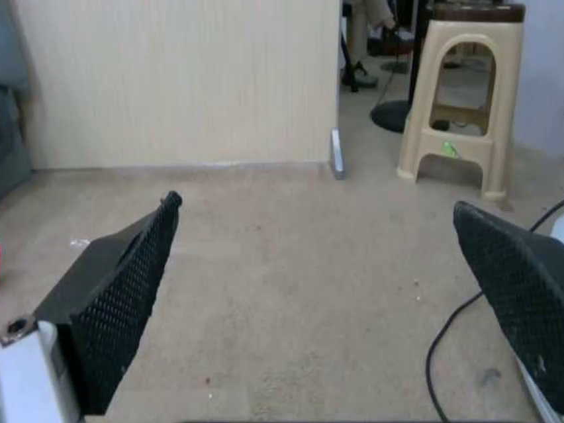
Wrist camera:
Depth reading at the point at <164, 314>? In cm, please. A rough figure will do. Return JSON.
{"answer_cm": 73}
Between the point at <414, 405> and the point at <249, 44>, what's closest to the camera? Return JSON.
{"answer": "point at <414, 405>"}
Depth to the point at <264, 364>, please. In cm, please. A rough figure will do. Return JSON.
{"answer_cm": 62}
